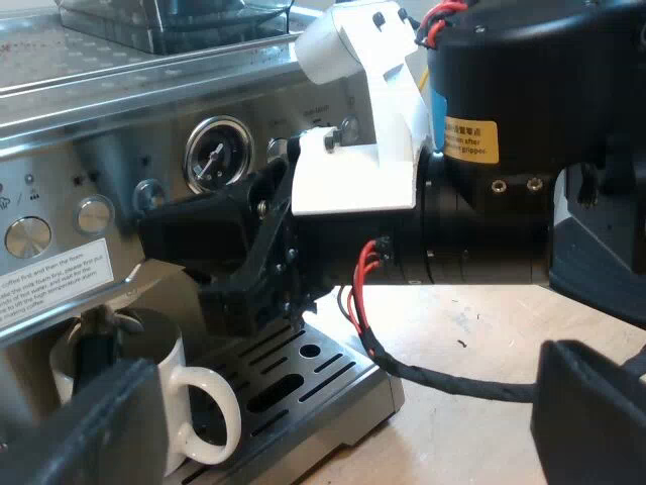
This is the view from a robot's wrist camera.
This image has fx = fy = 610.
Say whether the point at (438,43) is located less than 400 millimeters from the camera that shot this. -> Yep.
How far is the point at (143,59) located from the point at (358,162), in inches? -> It comes to 6.6 inches.
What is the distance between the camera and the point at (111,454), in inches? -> Close to 3.7 inches.
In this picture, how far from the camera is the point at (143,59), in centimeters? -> Roughly 34.2 centimeters.
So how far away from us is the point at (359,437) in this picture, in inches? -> Its depth is about 20.0 inches.
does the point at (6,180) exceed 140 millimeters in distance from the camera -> Yep.
